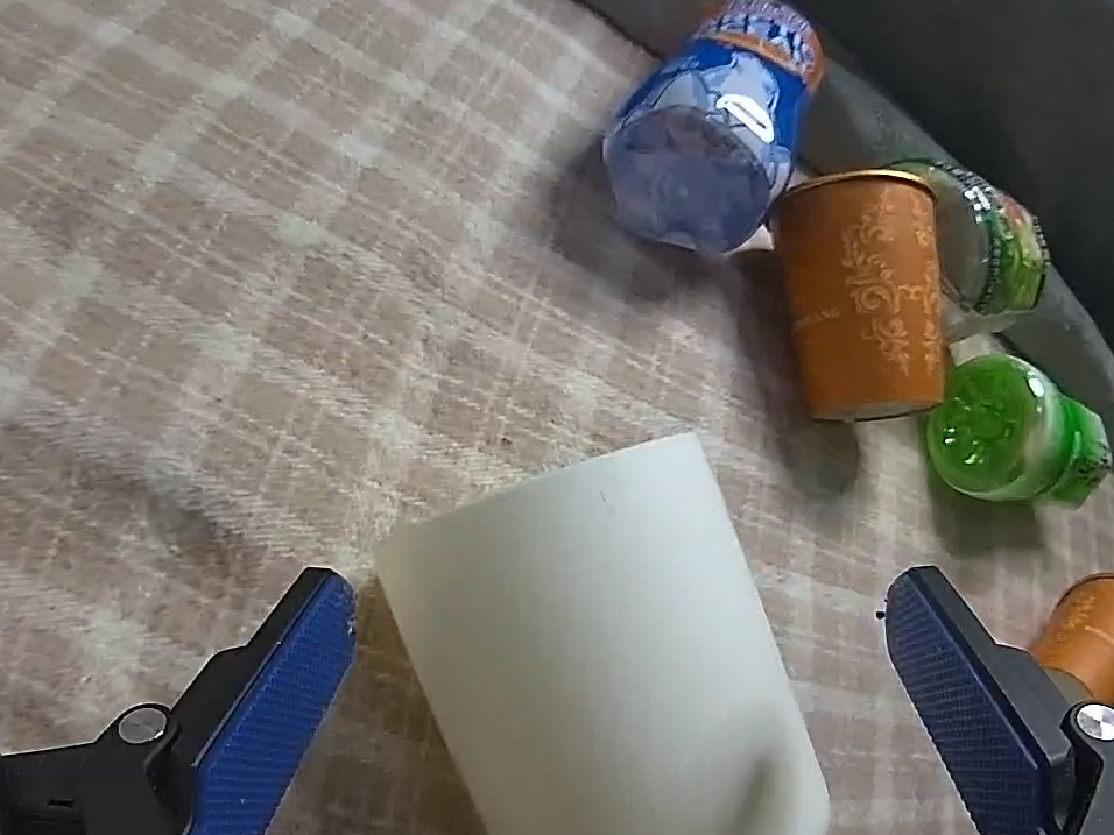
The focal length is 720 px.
> Estimate the blue-labelled bottle at (707, 126)'s real width, not how big it looks in the image. Roughly is fine.
6 cm.
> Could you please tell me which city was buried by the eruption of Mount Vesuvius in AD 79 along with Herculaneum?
Pompeii was buried by that eruption along with Herculaneum.
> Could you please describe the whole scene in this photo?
A gripper with two jaws reaches over a plaid fabric surface, with a plain white, tapering object between the jaws. Beyond it, some bottles and a patterned cup are grouped near a dark grey edge. Another similar cup is partly visible behind the right jaw.
> Where along the depth axis is the checked blanket at (90, 207), counting from the camera? Roughly is fine.
15 cm.
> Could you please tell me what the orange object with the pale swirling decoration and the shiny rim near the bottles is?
It is a cup, apparently a disposable paper one.
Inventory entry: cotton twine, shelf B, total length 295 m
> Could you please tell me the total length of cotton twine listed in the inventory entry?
The entry lists a total length of 295 m of cotton twine.
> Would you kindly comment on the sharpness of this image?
Slightly soft, but mostly clear.
